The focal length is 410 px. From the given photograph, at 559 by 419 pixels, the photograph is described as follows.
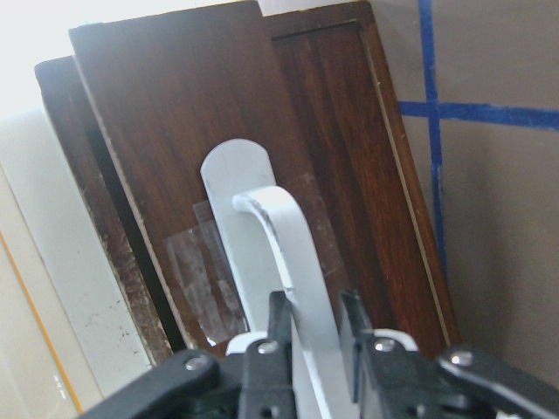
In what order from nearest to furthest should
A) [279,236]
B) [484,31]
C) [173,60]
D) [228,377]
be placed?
1. [228,377]
2. [279,236]
3. [173,60]
4. [484,31]

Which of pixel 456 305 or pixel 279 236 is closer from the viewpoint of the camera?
pixel 279 236

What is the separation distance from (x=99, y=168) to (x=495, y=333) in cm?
27.5

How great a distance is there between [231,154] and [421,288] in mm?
193

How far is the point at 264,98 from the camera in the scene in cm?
17.9

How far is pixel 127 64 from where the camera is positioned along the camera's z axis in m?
0.155

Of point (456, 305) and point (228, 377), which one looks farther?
point (456, 305)

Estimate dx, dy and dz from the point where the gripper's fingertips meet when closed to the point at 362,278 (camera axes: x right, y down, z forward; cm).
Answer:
(4.0, 1.0, 11.8)

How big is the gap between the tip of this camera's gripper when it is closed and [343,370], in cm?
2.5

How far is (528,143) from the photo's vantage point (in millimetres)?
205

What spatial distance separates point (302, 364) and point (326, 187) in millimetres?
133

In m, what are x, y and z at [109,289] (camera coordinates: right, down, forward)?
(-0.101, 0.047, 0.234)

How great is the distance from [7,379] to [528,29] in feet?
1.055

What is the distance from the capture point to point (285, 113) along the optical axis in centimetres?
18.5

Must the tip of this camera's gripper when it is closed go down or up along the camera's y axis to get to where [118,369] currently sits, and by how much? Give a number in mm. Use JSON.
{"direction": "down", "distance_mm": 56}

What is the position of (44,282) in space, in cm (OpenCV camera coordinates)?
(-13.4, 4.2, 22.7)

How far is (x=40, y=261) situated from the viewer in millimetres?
225

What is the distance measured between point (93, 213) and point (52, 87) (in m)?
0.069

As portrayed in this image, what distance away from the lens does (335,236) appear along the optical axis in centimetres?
27.0

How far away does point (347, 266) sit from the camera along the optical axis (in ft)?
0.894

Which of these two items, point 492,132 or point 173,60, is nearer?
point 173,60

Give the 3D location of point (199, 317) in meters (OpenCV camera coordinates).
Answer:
(-0.038, 0.048, 0.177)

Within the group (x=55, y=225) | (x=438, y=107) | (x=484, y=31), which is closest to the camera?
(x=484, y=31)

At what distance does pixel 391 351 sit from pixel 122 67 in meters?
0.136

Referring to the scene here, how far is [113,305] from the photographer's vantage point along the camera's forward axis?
0.235 metres

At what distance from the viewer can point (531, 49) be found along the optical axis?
0.186 metres

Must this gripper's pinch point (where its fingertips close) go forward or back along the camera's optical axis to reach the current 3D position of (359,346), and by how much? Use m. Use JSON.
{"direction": "back", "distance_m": 0.041}
